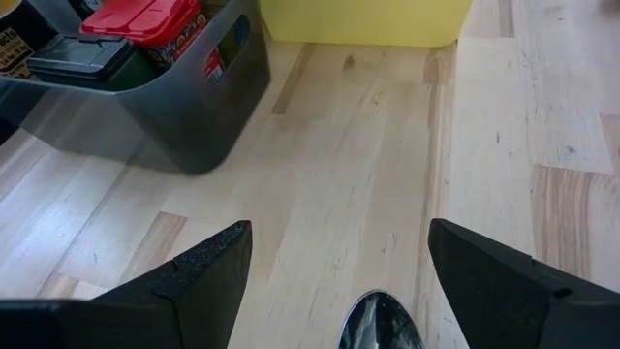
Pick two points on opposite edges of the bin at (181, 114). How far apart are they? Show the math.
True size ~ 17.7 cm
Opposite edges: (49, 143), (268, 69)
Size in the image = sqrt((268 - 49)**2 + (143 - 69)**2) = 231 px
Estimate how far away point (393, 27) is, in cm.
24.9
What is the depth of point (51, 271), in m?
0.190
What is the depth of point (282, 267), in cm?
17.2
